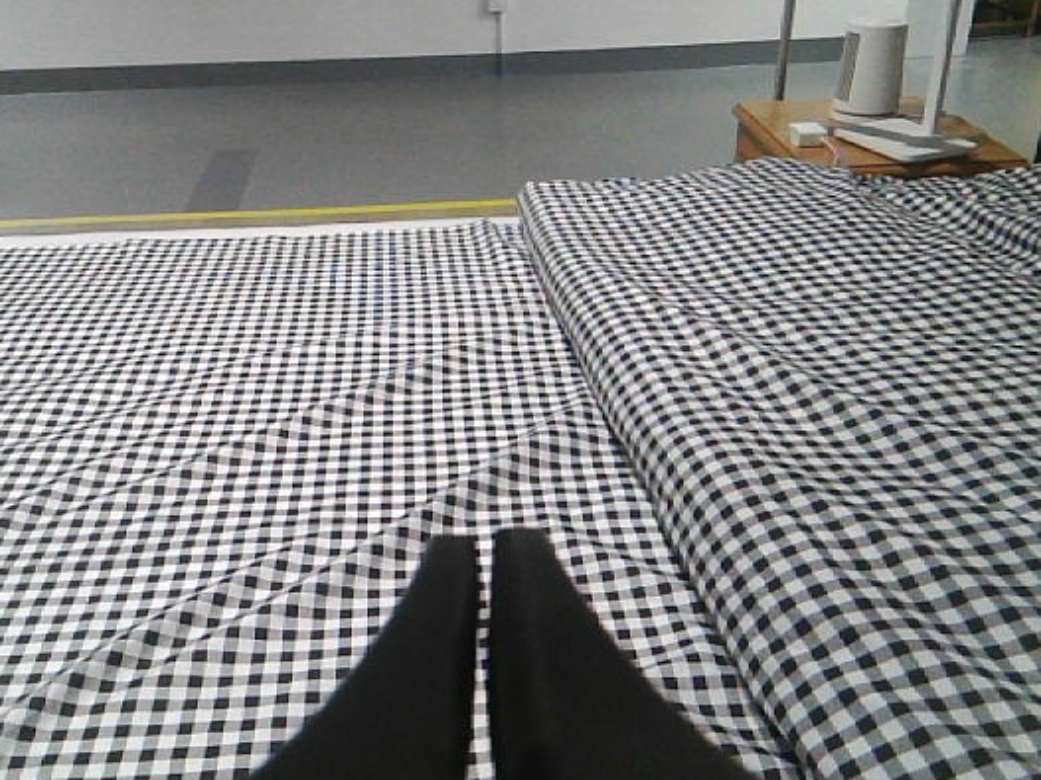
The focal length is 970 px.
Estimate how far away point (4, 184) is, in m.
3.52
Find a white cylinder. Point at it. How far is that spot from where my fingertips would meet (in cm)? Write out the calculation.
Where the fingertips would meet: pixel (492, 599), depth ≈ 12.0 cm
White cylinder: pixel (870, 89), depth ≈ 191.4 cm
Ahead = object depth − fingertip depth = 191.4 − 12.0 = 179.4 cm
Right of the fingertips ≈ 74.2 cm
Down from the fingertips ≈ -55.4 cm
Total distance = √(ahead² + right² + down²) = √(179.4² + 74.2² + (-55.4)²) = 201.9 cm
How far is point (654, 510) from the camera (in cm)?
83.8
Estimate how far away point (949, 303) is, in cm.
100.8
